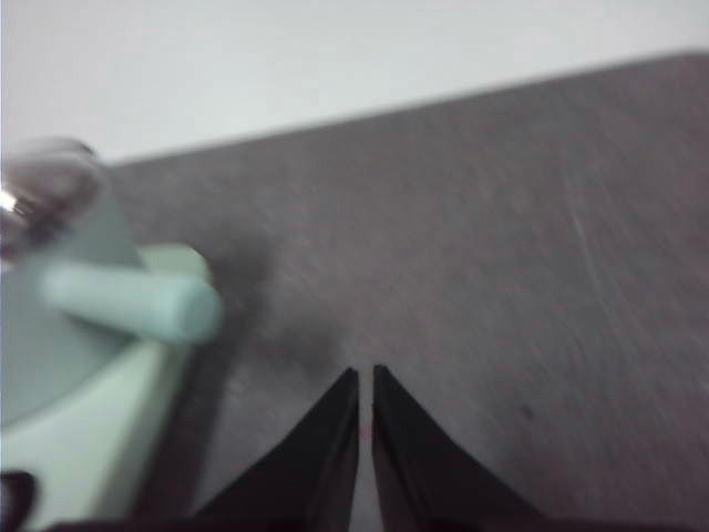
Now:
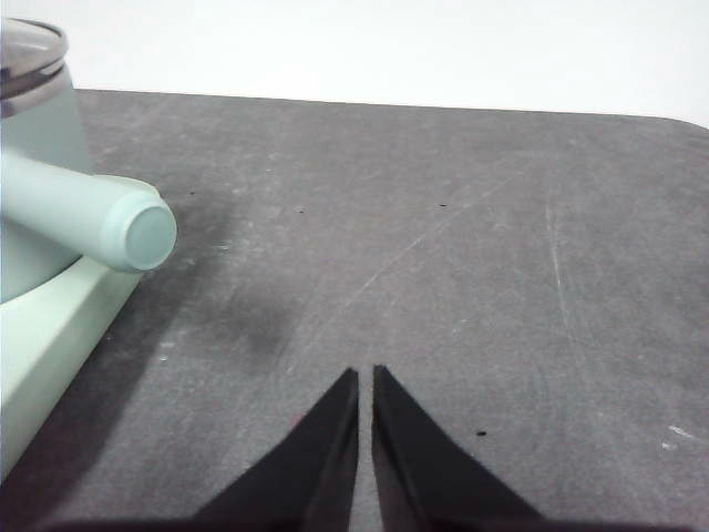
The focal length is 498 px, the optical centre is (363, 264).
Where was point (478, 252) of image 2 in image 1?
[501, 237]
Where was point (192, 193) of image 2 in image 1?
[230, 240]
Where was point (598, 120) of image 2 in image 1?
[607, 70]
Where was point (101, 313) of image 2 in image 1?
[171, 370]
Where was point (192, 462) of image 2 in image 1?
hidden
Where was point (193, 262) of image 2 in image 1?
[241, 304]
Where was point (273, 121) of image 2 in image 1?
[290, 152]
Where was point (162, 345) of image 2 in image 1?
[228, 387]
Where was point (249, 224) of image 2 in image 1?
[286, 259]
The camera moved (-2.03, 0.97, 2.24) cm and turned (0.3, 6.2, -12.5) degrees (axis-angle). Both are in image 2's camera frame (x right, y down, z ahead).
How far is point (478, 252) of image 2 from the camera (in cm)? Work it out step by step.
In image 1: (501, 237)
Lens distortion: small
With the camera's turn undone = (501, 237) rotated by (-0.3, -6.2, 12.5) degrees = (447, 264)
Parallax in x = 447 − 478 = -31 px
Pixels from centre = 447 − 363 = 84 px
Depth = (focal length × move right − pixels from centre × move ahead) ÷ parallax = (498 × (-2.03) − 84 × 2.24) ÷ (-31) = (-1010.94 − 188.16) ÷ (-31) = -1199.1 ÷ (-31) = 38.7 cm
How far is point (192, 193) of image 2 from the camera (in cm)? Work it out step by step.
In image 1: (230, 240)
Lens distortion: small
With the camera's turn undone = (230, 240) rotated by (-0.3, -6.2, 12.5) degrees = (179, 207)
Parallax in y = 207 − 193 = 14 px
Pixels from centre = 207 − 264 = -57 px
Depth = (focal length × move down − pixels from centre × move ahead) ÷ parallax = (498 × 0.97 − (-57) × 2.24) ÷ 14 = (483.06 − (-127.68)) ÷ 14 = 610.74 ÷ 14 = 43.6 cm
